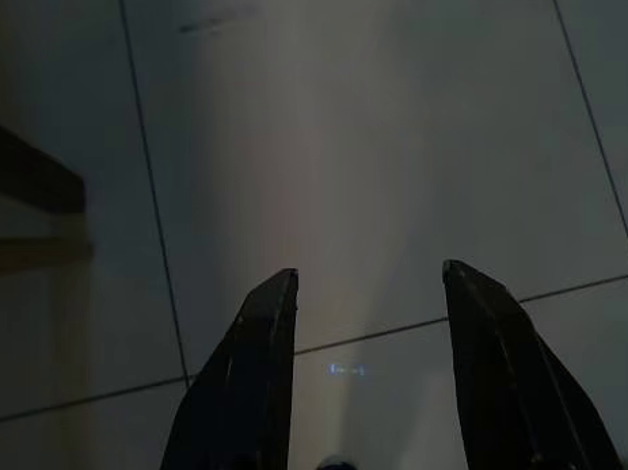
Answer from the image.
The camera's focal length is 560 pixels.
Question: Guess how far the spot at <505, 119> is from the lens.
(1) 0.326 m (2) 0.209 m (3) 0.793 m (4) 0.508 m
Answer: 3

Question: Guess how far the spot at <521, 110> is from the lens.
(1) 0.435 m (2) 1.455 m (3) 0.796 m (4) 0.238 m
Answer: 3

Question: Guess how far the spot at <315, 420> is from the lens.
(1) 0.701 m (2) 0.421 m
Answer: 1

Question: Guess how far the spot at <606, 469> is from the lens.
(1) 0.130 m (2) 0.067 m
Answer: 2

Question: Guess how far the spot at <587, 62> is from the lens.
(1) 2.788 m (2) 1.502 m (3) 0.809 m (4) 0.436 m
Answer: 3

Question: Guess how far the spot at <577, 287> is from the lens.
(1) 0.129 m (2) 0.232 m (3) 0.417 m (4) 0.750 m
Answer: 4

